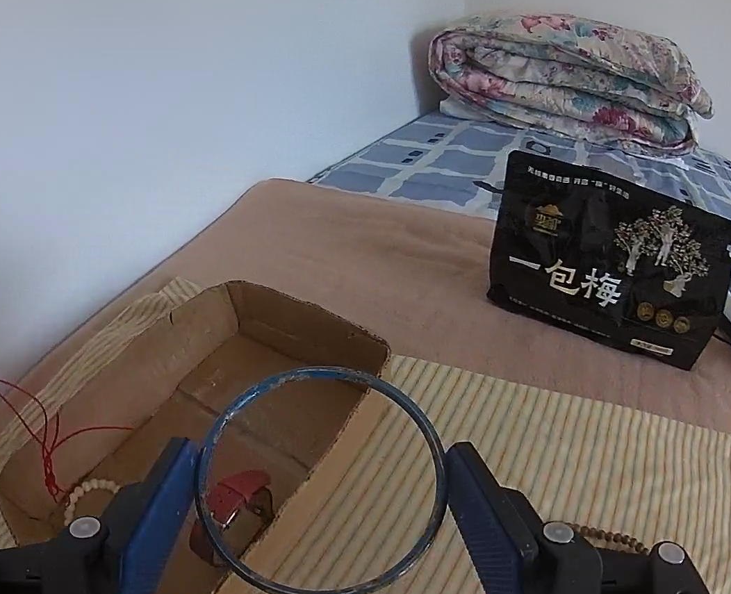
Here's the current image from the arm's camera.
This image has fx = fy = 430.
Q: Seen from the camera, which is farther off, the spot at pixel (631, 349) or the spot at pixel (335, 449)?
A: The spot at pixel (631, 349).
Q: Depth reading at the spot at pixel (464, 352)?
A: The depth is 36.4cm.
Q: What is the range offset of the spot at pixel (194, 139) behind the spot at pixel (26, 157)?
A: About 19.6cm further away.
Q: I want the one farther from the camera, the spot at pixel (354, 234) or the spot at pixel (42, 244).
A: The spot at pixel (354, 234) is farther.
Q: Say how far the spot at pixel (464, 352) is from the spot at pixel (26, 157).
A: Looks like 46.8cm.
